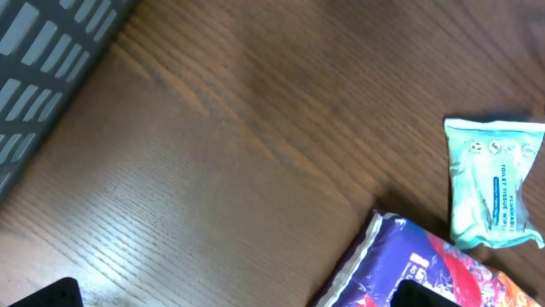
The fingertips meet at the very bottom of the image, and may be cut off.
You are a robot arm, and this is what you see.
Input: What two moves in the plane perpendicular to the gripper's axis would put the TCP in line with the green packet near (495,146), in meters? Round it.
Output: 0.24 meters to the right, 0.03 meters down
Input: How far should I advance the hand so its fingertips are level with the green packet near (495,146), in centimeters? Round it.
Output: 21 centimeters
